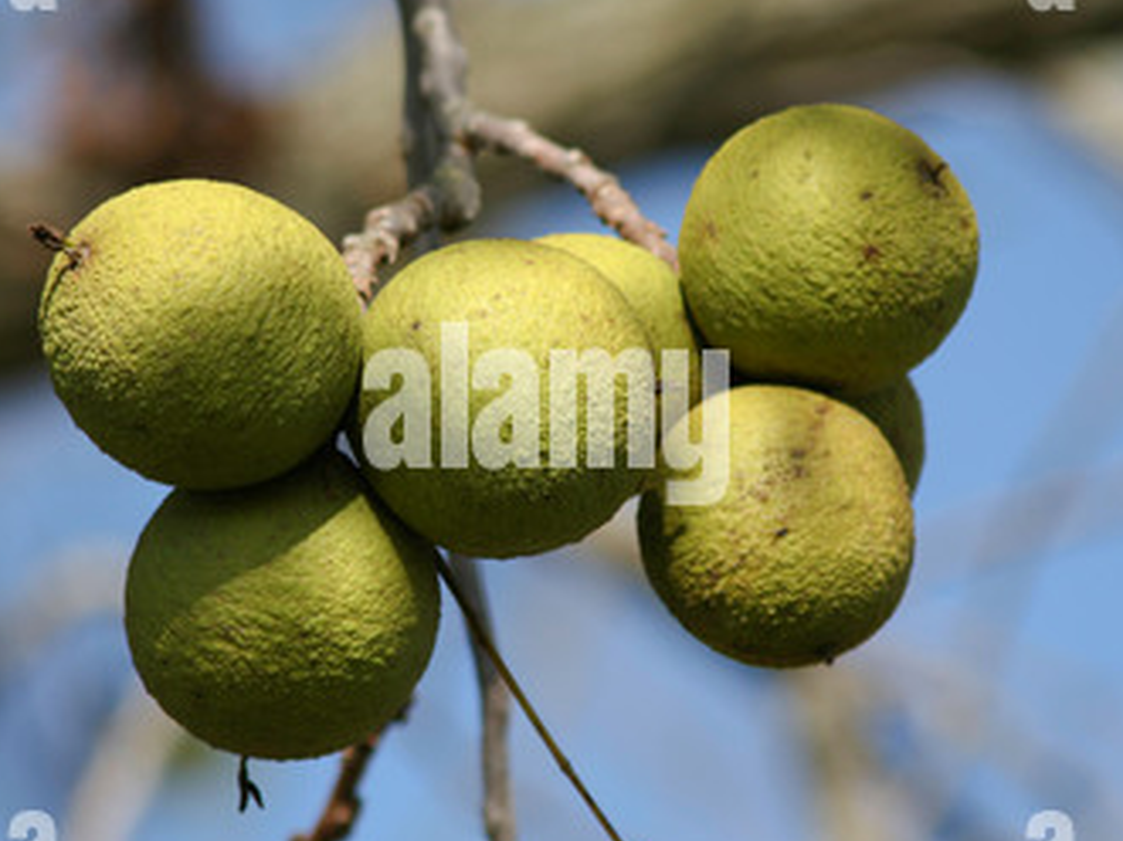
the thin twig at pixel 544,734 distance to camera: 16.8 inches
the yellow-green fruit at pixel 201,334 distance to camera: 16.0 inches
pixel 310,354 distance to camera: 16.2 inches
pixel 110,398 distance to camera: 16.0 inches
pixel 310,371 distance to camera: 16.2 inches
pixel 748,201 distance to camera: 17.7 inches
